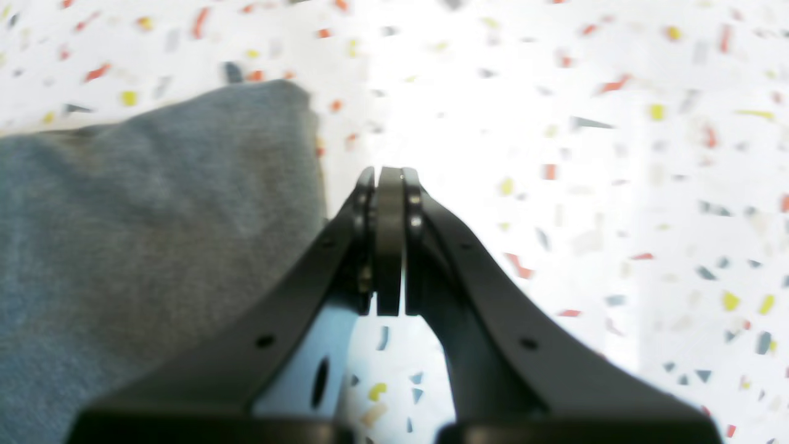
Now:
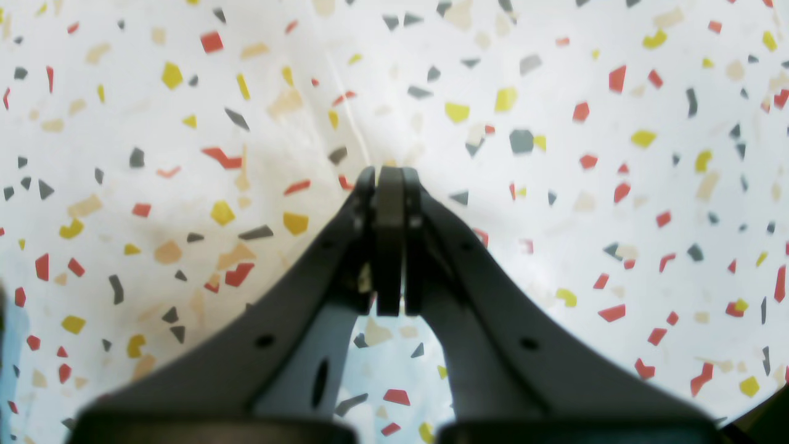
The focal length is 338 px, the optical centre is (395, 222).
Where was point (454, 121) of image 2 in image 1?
[723, 312]
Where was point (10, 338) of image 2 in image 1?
hidden
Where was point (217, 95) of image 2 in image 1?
[537, 217]
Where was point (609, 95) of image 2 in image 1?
out of view
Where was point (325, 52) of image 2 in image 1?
[637, 216]
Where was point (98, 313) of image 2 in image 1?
[365, 351]
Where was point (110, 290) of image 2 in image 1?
[383, 337]
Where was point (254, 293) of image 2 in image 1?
hidden
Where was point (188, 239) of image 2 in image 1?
hidden
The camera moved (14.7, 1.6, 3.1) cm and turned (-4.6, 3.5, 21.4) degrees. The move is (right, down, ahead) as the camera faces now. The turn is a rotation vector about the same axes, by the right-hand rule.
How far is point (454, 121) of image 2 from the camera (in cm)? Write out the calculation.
Match in image 1: (723, 312)
Lens distortion: small
With the camera's turn undone = (723, 312) rotated by (4.6, -3.5, -21.4) degrees = (689, 166)
Disparity in x = 689 - 454 = 235 px
Pixels from centre = 689 - 395 = 294 px
Depth = (focal length · move right - pixels from centre · move ahead) / disparity = (338 · 14.7 - 294 · 3.1) / 235 = (4968.6 - 911.4) / 235 = 4057.2 / 235 = 17.3 cm
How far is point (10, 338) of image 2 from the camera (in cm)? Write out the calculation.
Match in image 1: hidden, so can't triangulate
Estimated depth ≈ 16.9 cm
